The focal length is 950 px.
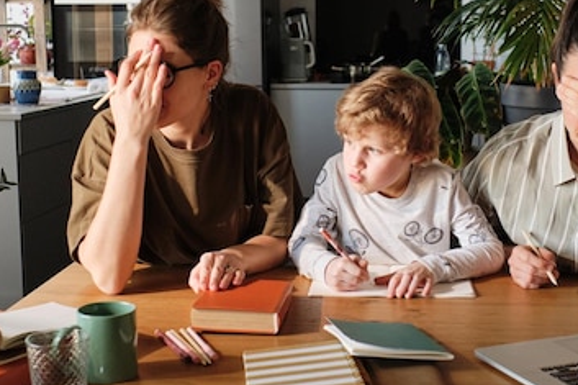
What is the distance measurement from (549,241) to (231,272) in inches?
24.0

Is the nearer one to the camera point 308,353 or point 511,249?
point 308,353

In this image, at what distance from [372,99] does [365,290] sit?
0.39 m

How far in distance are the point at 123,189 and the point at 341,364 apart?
61cm

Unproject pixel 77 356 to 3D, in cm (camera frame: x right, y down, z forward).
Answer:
(-25, 19, 114)

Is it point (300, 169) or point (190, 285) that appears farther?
point (300, 169)

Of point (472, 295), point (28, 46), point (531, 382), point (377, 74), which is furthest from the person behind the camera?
point (28, 46)

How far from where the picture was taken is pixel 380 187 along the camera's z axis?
1809mm

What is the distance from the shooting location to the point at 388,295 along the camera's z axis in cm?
158

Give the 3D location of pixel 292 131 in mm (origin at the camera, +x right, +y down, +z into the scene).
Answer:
(22, -390, 6117)

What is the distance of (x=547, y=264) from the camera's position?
1.65 meters

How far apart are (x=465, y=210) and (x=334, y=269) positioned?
1.09 feet

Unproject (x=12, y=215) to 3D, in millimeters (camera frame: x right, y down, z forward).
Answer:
(-1081, 89, 3763)

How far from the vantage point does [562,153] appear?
5.79ft

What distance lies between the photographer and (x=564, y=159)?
1759mm

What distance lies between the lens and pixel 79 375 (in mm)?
1144

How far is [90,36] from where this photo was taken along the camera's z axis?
598cm

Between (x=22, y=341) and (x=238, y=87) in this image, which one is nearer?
(x=22, y=341)

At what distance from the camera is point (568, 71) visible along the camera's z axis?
1635 mm

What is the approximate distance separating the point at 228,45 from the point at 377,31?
4.57 metres

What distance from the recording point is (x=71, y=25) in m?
6.02

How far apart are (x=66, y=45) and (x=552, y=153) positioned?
4.72 meters

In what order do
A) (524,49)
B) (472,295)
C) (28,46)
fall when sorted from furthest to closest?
(28,46) > (524,49) > (472,295)
